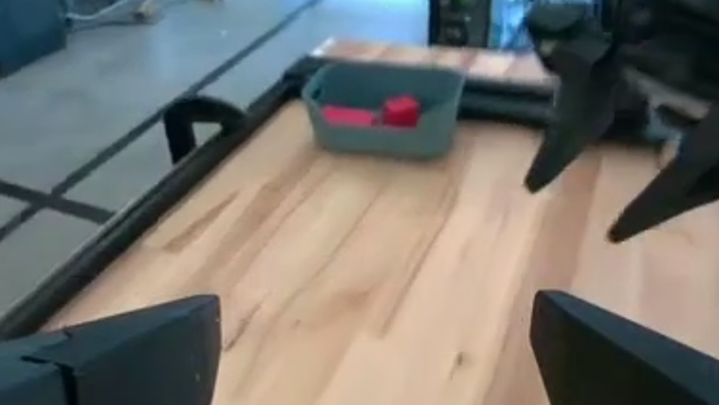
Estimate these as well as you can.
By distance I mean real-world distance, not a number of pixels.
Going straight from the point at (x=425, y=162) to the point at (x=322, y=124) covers 11.1 cm.
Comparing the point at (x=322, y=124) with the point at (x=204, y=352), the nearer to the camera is the point at (x=204, y=352).
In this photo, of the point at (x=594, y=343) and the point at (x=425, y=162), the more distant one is the point at (x=425, y=162).
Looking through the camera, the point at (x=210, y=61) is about 305.2 cm away.
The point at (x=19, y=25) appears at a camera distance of 311.0 cm.
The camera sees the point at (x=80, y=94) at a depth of 286.2 cm.
